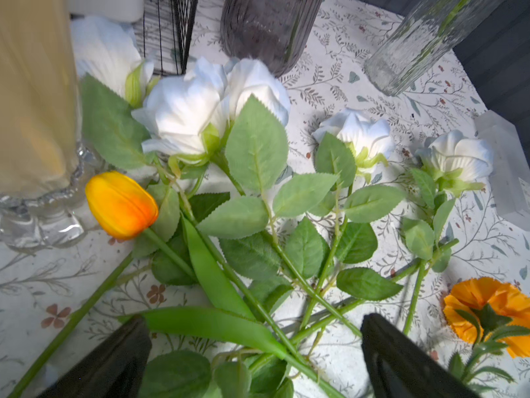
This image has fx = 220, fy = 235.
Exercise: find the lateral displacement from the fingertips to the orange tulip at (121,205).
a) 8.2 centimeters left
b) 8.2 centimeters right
a
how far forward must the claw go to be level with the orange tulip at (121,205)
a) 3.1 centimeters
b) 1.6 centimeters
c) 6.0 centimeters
c
